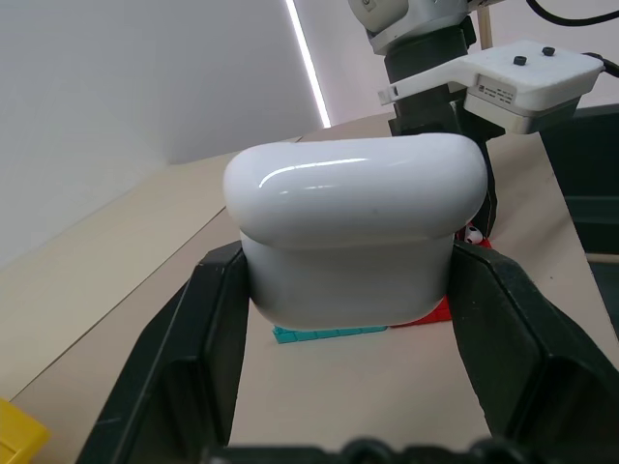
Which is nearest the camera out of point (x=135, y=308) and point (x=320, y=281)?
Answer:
I'd say point (x=320, y=281).
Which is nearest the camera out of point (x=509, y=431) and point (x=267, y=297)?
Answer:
I'd say point (x=509, y=431).
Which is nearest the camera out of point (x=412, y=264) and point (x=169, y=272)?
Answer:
I'd say point (x=412, y=264).
